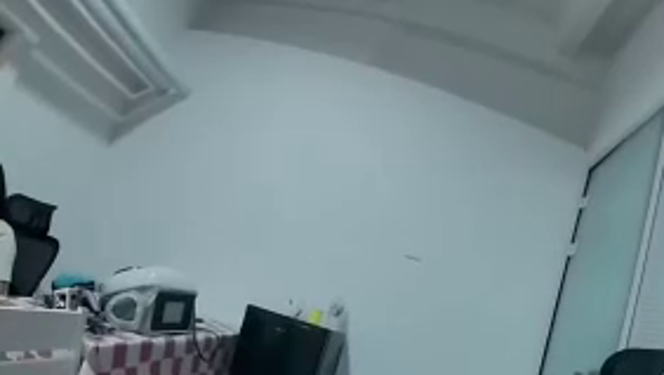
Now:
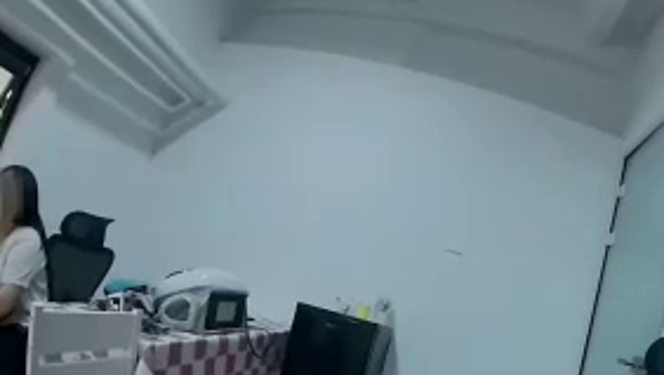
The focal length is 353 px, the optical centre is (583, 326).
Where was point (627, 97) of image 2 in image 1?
[595, 109]
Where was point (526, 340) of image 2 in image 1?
[482, 350]
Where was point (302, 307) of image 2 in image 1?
[252, 310]
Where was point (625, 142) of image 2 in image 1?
[590, 154]
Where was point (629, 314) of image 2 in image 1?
[587, 327]
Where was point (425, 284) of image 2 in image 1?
[380, 289]
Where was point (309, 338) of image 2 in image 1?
[258, 342]
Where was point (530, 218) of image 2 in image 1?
[491, 225]
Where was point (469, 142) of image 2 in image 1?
[433, 146]
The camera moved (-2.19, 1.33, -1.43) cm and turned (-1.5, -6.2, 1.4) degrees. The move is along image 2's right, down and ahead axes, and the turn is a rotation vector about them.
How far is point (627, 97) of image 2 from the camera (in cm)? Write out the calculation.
Same point in image 1: (595, 109)
Lens distortion: too large to triangulate
Estimated depth ≈ 242.1 cm
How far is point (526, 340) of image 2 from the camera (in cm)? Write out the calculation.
Same point in image 1: (482, 350)
Lens distortion: small
Corrected for the turn = (482, 350) rotated by (1.5, 6.2, -1.4) degrees = (523, 342)
Shift in x = 523 − 526 = -3 px, too small to triangulate
Estimated depth ≈ 217.0 cm
